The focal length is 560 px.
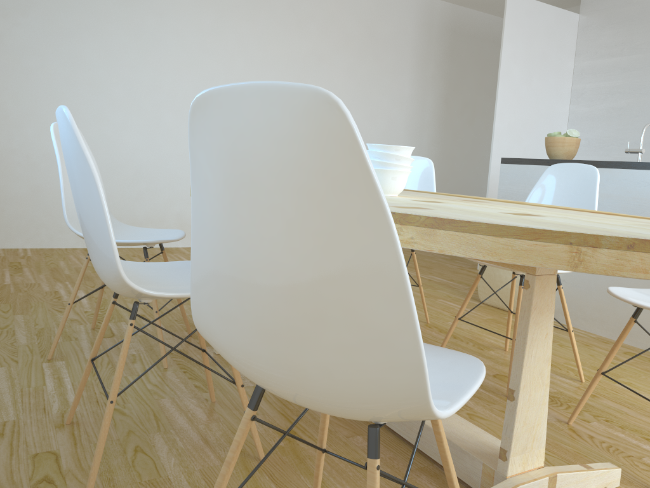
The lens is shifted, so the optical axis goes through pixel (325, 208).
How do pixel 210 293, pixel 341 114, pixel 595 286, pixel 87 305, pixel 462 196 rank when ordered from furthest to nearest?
pixel 595 286, pixel 87 305, pixel 462 196, pixel 210 293, pixel 341 114

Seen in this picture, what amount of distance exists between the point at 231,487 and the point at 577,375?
5.42 feet

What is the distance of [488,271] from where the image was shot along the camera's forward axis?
3.58 metres

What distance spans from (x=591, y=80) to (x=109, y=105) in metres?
4.23

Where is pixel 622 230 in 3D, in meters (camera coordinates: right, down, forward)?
(0.55, 0.04, 1.03)

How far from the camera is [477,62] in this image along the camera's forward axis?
21.3 feet

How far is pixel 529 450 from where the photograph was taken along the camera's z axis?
1377 millimetres

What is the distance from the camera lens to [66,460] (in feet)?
4.75

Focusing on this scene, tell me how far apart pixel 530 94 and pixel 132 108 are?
3.46 m

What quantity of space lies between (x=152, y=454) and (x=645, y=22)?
5.02 meters

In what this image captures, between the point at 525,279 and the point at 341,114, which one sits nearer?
the point at 341,114

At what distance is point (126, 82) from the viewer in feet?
15.0

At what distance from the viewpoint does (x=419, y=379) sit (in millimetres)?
696

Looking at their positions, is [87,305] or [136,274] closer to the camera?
[136,274]

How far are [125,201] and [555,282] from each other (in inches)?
158

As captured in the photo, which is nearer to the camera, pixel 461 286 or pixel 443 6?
pixel 461 286

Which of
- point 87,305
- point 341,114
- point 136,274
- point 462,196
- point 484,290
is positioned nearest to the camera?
point 341,114

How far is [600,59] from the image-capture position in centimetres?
506

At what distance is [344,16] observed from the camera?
5545 millimetres

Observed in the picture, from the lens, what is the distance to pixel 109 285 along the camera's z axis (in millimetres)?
1374

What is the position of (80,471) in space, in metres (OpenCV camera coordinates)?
(-0.61, 0.66, 1.40)

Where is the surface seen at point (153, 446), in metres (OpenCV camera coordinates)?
(-0.47, 0.65, 1.55)

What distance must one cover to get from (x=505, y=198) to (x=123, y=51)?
3.18 meters
